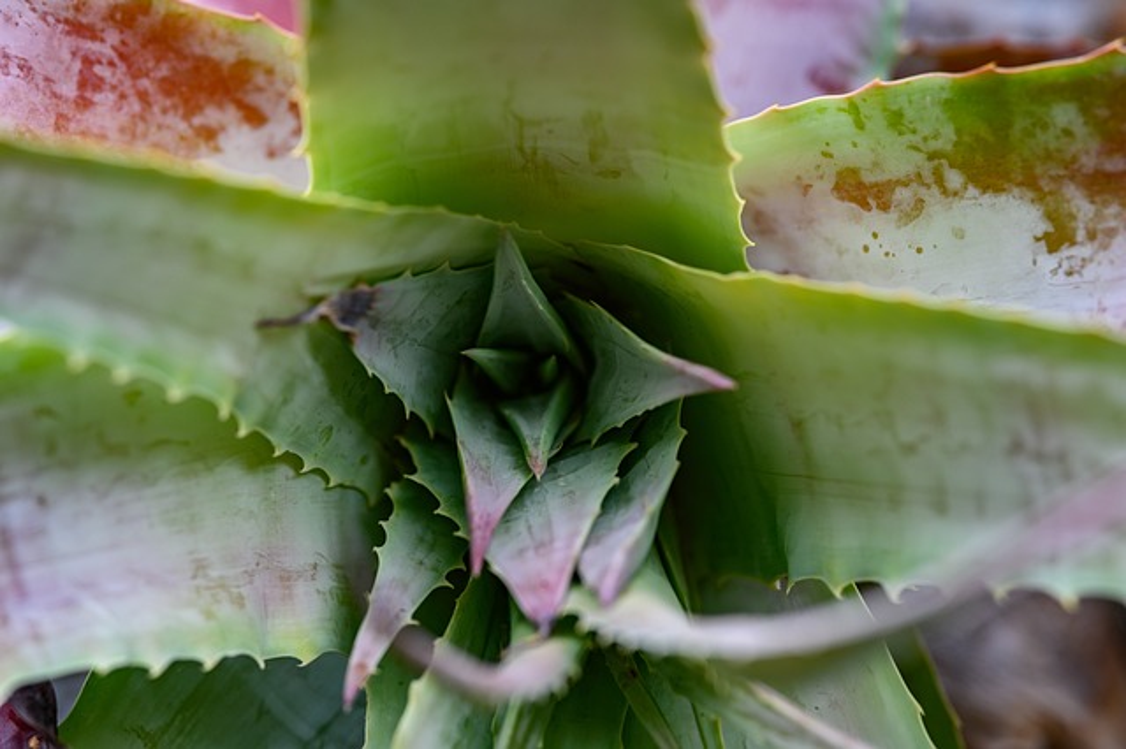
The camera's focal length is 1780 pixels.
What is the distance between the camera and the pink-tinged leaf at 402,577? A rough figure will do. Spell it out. Thirty-six centimetres
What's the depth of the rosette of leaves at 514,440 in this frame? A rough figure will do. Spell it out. Thirty-seven centimetres
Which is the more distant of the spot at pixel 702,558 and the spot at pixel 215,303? The spot at pixel 702,558
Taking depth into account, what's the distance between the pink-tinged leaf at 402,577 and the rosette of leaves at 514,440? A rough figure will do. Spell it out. Four centimetres
